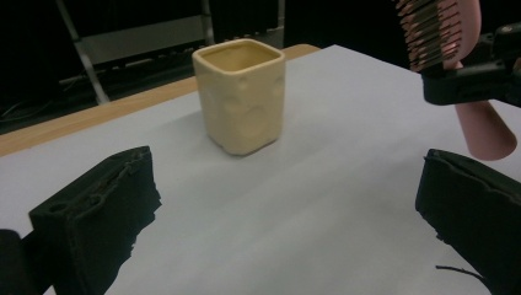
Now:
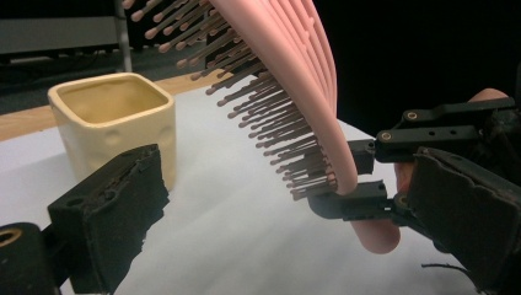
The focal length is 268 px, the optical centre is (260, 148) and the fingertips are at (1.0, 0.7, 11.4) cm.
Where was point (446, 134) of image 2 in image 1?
out of view
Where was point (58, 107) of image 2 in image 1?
[202, 64]
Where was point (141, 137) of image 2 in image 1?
[262, 84]
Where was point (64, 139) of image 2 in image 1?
[202, 94]
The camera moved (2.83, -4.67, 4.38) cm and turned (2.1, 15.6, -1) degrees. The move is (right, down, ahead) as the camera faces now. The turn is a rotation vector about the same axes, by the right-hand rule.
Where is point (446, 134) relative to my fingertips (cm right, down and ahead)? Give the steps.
Same point in image 1: out of view, so can't triangulate
Depth by eye ≈ 14.3 cm
Right of the camera = (x − centre x) × depth ÷ focal length = (446 − 260) × 14.3 ÷ 268 = 9.9 cm
Down from the camera = (y − centre y) × depth ÷ focal length = (134 − 148) × 14.3 ÷ 268 = -0.7 cm
Offset = (right, down, depth) − fingertips = (9.9, -0.7, 14.3) − (1.0, 0.7, 11.4) = (8.9, -1.4, 2.9) cm
Would the fingertips close on that exact spot? no
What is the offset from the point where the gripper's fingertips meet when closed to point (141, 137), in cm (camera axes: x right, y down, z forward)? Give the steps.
Same point in image 1: (262, 84)
Lens distortion: small
Without the rotation = (262, 84) rotated by (-2.1, -15.6, 1) degrees = (189, 92)
Shift in x = 189 − 141 = 48 px
Pixels from centre = 189 − 260 = -71 px
Depth = (focal length × move right − pixels from centre × move ahead) ÷ shift = (268 × 2.83 − (-71) × 4.38) ÷ 48 = (758.44 − (-310.98)) ÷ 48 = 1069.42 ÷ 48 = 22.3 cm
Right of the camera = (x − centre x) × depth ÷ focal length = (141 − 260) × 22.3 ÷ 268 = -9.9 cm
Down from the camera = (y − centre y) × depth ÷ focal length = (137 − 148) × 22.3 ÷ 268 = -0.9 cm
Offset = (right, down, depth) − fingertips = (-9.9, -0.9, 22.3) − (1.0, 0.7, 11.4) = (-10.9, -1.6, 10.9) cm
Would the fingertips close on that exact spot? no
